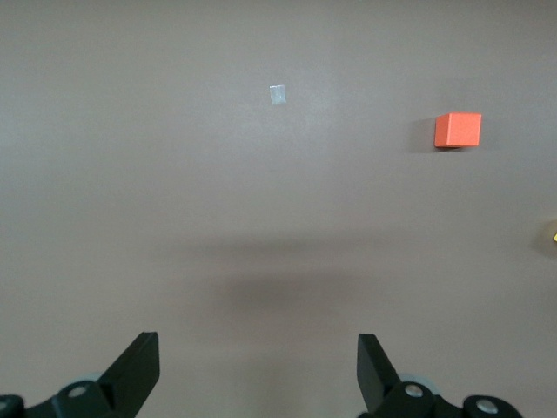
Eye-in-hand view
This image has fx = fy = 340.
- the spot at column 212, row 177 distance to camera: 57.7 cm
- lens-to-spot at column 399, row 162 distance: 56.8 cm
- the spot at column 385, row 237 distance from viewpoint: 58.6 cm
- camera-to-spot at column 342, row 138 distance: 56.4 cm
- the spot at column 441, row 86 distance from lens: 54.9 cm
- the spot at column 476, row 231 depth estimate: 58.2 cm
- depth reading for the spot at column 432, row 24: 53.5 cm
